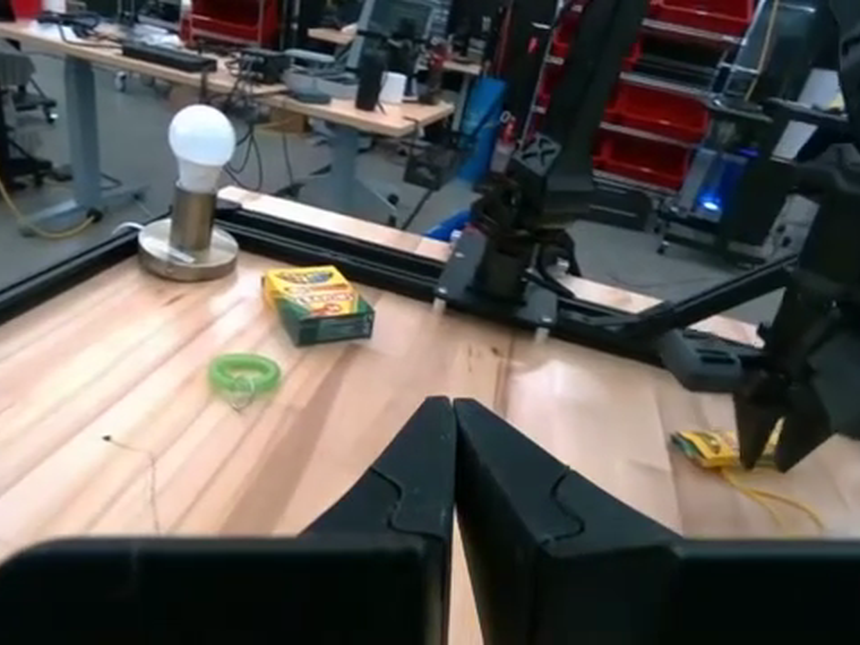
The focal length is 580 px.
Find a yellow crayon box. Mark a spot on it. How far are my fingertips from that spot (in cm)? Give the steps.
Where the fingertips would meet: pixel (454, 429), depth ≈ 11.0 cm
Yellow crayon box: pixel (326, 314), depth ≈ 49.9 cm
Ahead = object depth − fingertip depth = 49.9 − 11.0 = 38.9 cm
Right of the fingertips ≈ -7.3 cm
Down from the fingertips ≈ -3.1 cm
Straight-line distance = √(ahead² + right² + down²) = √(38.9² + (-7.3)² + (-3.1)²) = 39.7 cm
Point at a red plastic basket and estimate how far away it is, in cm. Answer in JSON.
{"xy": [653, 162], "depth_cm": 417.6}
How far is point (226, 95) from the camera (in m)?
1.80
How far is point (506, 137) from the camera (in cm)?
367.7
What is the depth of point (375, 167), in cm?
369.4
